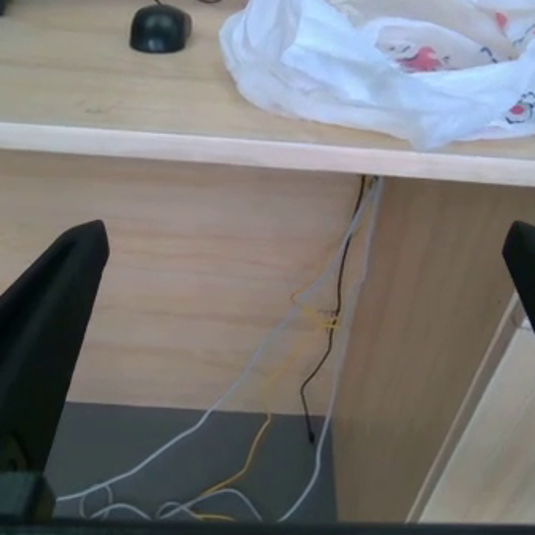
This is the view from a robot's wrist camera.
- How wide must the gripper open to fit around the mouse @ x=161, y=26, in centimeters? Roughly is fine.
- It measures about 5 cm.
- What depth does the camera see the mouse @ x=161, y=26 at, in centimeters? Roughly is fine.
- The mouse @ x=161, y=26 sits about 47 cm away.
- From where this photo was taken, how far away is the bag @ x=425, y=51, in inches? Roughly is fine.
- 19 in, roughly.
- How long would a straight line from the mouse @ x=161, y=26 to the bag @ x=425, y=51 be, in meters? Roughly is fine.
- Roughly 0.25 m in a straight line.
